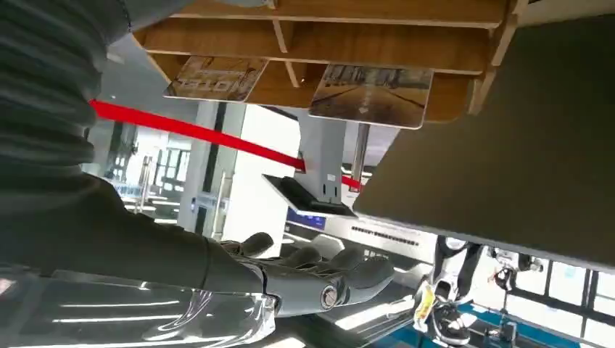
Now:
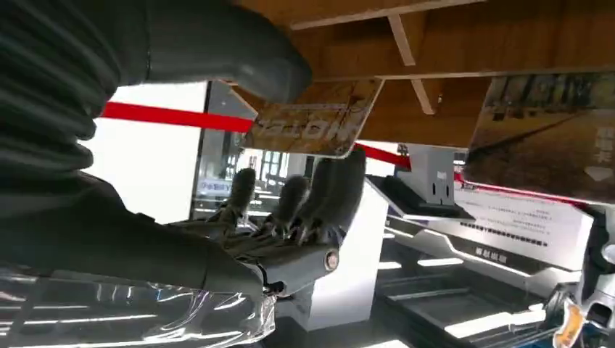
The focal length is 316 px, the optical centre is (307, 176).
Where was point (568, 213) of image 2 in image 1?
hidden
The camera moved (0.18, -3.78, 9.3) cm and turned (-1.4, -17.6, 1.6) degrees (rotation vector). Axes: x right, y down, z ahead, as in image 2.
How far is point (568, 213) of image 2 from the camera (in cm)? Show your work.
In image 1: hidden, so can't triangulate
Depth: about 582.0 cm
